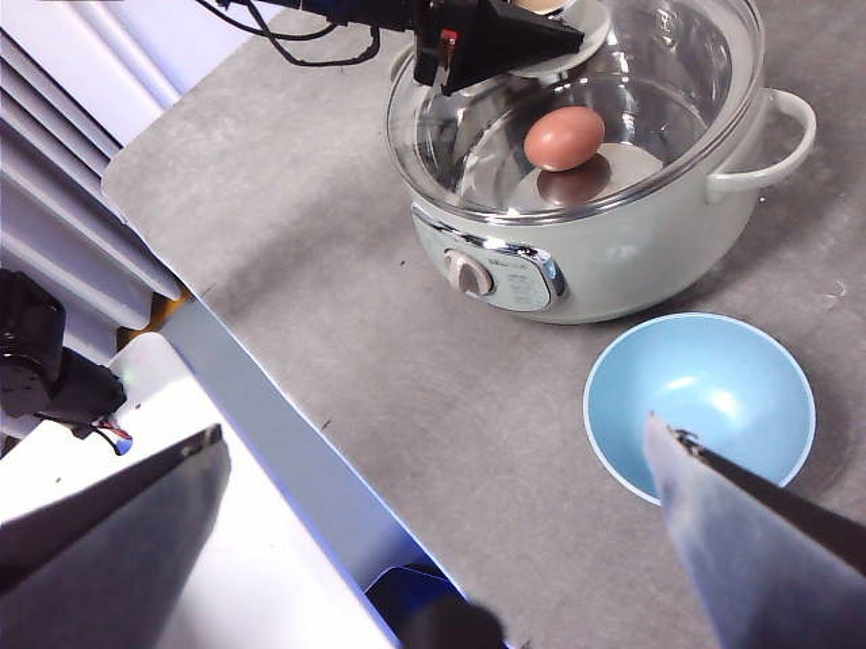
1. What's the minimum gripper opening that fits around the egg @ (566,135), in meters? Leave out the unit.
0.055
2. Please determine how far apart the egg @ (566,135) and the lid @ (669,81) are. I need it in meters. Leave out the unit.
0.095
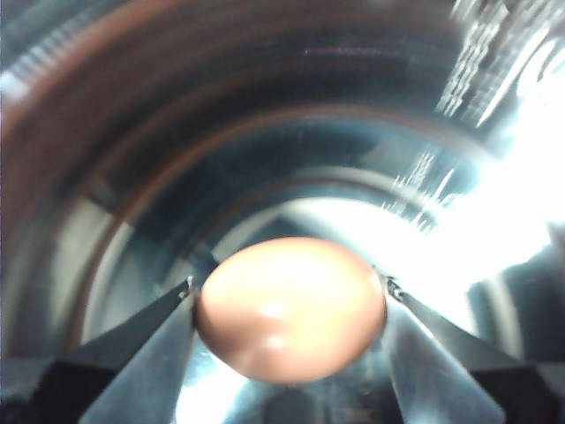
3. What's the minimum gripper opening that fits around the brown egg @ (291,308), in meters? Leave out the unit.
0.055
